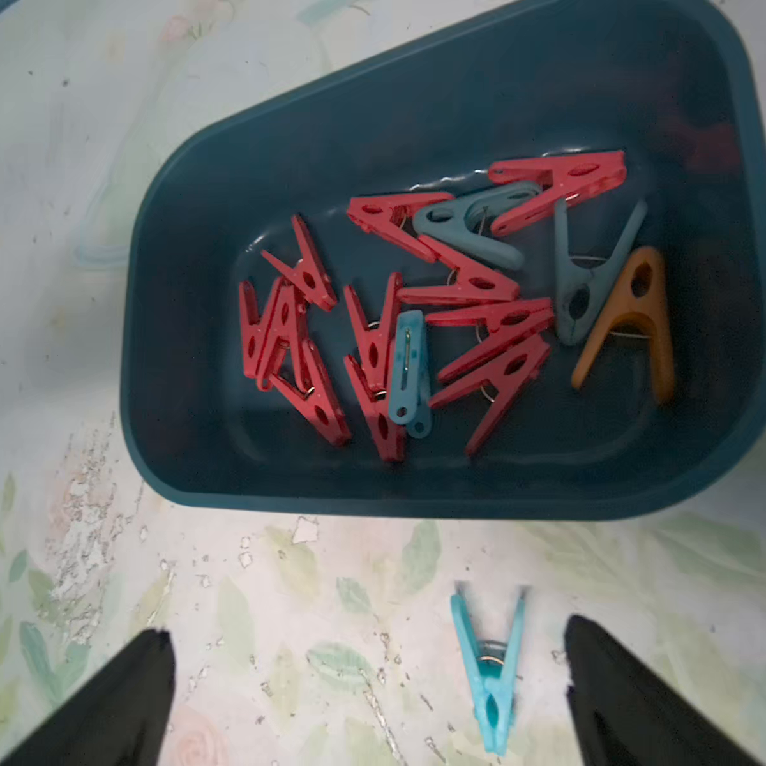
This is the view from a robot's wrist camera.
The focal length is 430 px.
Query: Where is the red clip at <574, 177> left-right relative to the gripper fingers, and how far? Use a full sentence.
Result: The left-right offset of the red clip at <574, 177> with respect to the end effector is 9.4 cm right.
Query: how far till the fingertips are even with the red clip at <574, 177>
Use a full sentence.
Result: For the fingertips to be even with the red clip at <574, 177>, the arm must advance 14.8 cm.
Query: what in-plane offset gets the end effector aligned with the blue clothespin at <489, 671> in the wrist cam view
Use a full sentence.
Result: Aiming the tool tip at the blue clothespin at <489, 671> without moving forward requires 5.5 cm right and 9.0 cm down.
Query: Seen from my wrist camera, is the red clip at <574, 177> above or below my line, and how far? Use a full sentence.
Result: The gripper's vertical error to the red clip at <574, 177>, expressed in its own frame, is 8.4 cm up.
Query: How far forward, along the gripper's axis, is the blue clothespin at <489, 671> from the tips of the jaws? Use a full sentence.
Result: Depth-wise, along the approach, the blue clothespin at <489, 671> lies in front of the fingers by 5.2 cm.
